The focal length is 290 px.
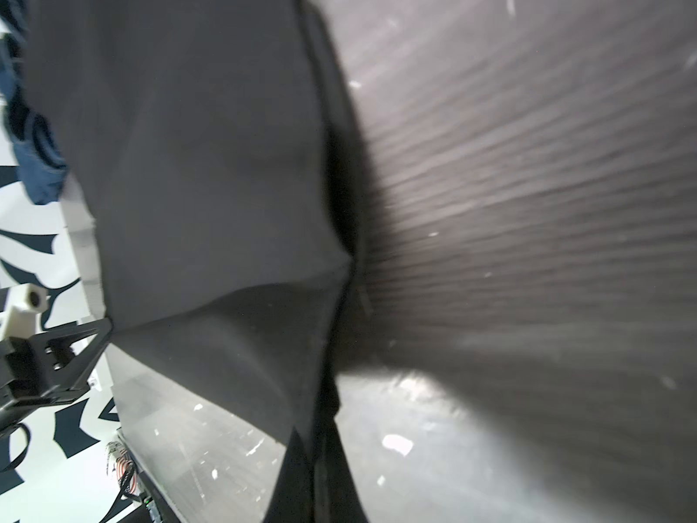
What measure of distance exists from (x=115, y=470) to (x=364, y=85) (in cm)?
81.0

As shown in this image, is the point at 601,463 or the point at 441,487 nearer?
the point at 601,463

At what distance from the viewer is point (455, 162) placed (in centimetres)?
8.3

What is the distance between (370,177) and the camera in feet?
0.315

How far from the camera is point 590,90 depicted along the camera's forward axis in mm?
65

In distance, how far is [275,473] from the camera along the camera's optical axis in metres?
0.184

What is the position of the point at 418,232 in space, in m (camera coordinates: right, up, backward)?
(0.021, 0.008, -0.093)

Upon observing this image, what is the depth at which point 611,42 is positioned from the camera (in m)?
0.062

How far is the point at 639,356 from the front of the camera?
2.75 inches

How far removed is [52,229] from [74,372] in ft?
1.608

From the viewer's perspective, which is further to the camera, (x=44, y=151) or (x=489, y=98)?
(x=44, y=151)

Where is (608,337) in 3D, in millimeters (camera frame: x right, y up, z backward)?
(58, -16, -72)

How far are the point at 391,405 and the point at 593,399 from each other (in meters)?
0.062

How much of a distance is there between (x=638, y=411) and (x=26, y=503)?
0.931 meters

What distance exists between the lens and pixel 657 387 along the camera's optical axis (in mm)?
69

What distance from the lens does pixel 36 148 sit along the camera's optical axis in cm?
39.6

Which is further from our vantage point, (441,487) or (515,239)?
(441,487)

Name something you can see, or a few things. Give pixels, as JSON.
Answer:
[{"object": "fabric", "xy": [211, 157]}]
